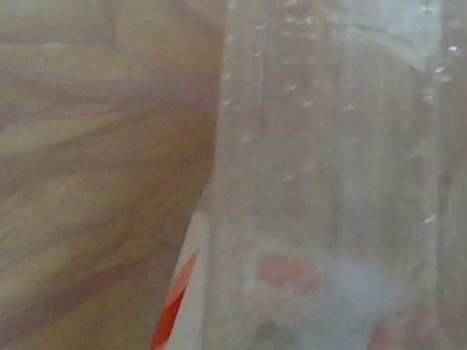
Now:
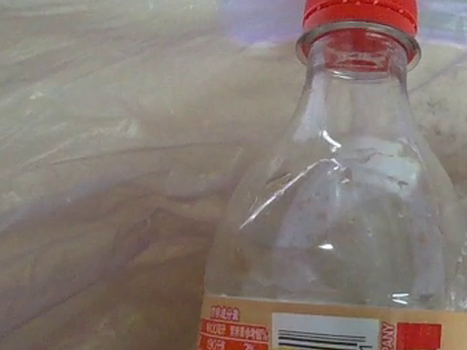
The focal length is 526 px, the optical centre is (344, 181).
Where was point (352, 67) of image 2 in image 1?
out of view
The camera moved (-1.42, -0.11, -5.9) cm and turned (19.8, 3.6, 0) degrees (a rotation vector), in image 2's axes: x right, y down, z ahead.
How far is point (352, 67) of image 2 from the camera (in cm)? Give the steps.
Match in image 1: out of view, so can't triangulate
Depth by eye ≈ 11.3 cm
